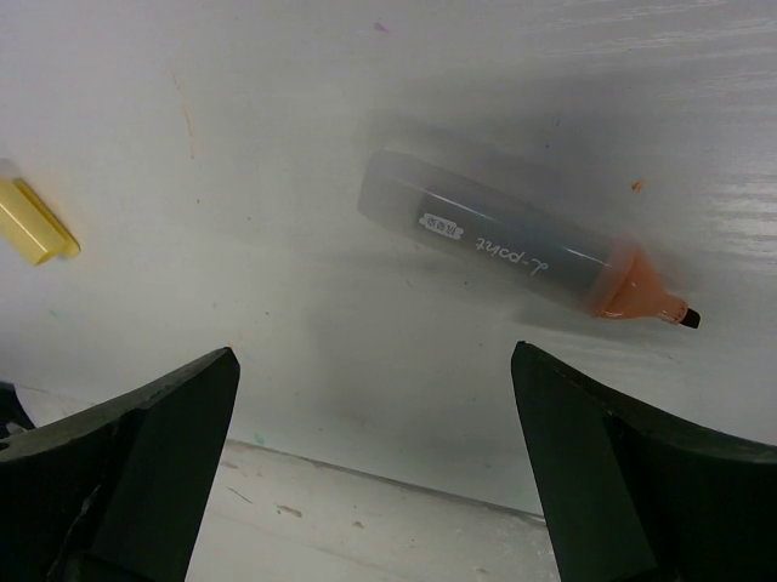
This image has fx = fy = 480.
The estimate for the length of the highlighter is 0.11 m.
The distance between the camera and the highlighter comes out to 0.14 m.
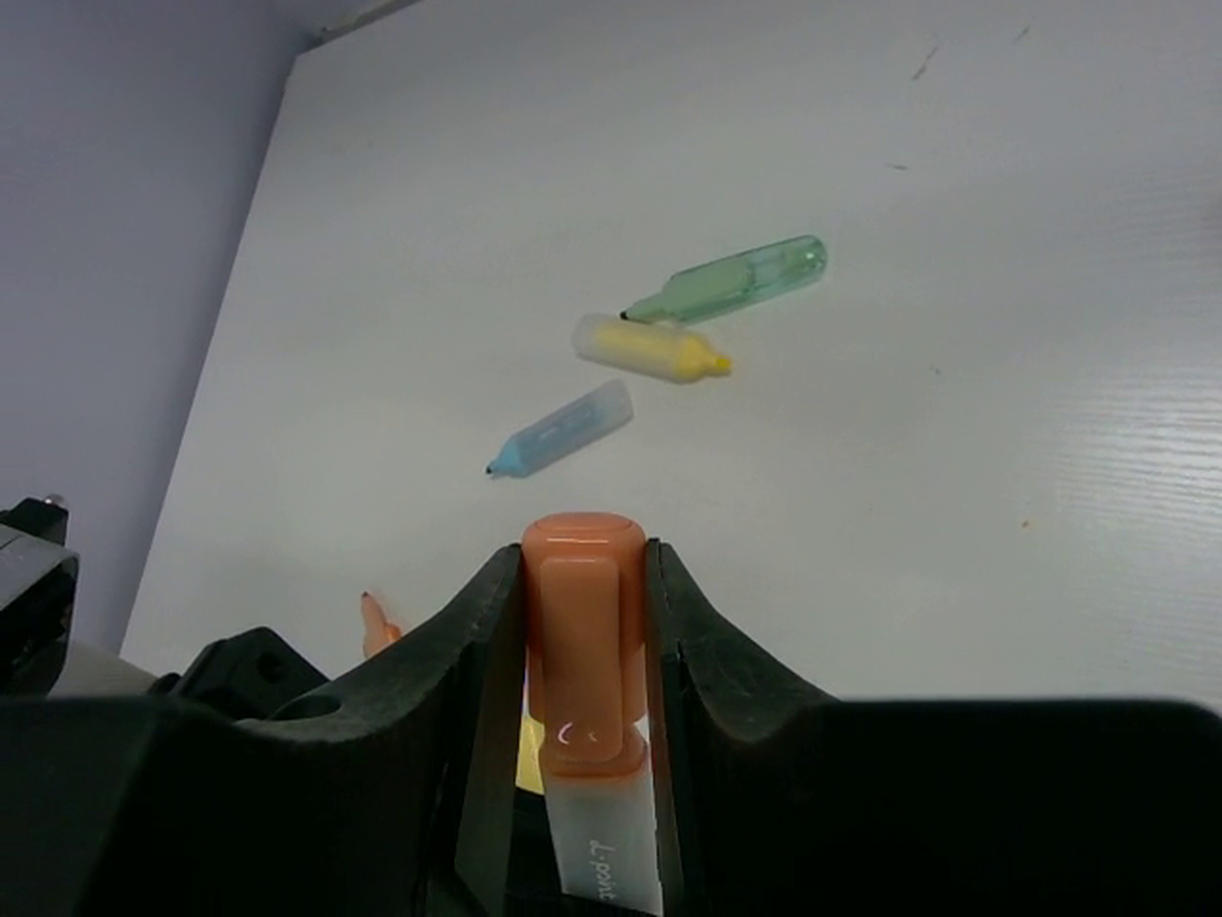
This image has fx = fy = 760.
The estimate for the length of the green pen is 0.11 m.
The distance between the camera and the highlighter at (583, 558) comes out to 0.14 m.
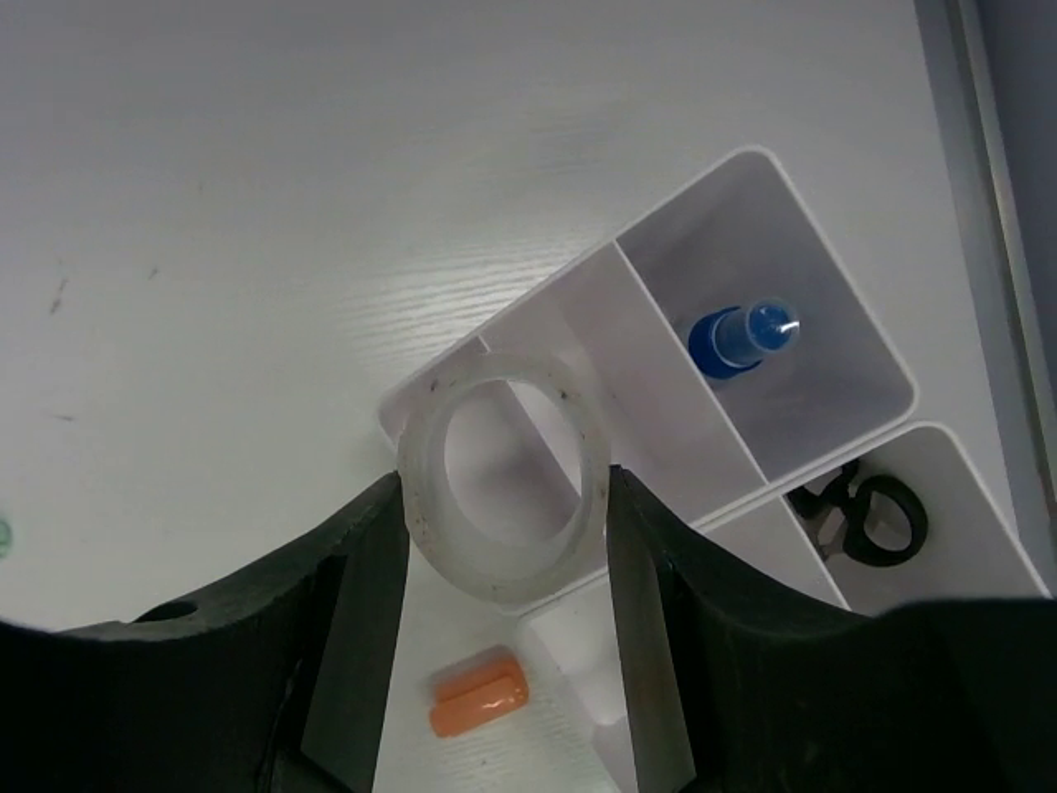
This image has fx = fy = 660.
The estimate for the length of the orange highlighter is 0.05 m.
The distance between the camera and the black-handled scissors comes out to 0.26 m.
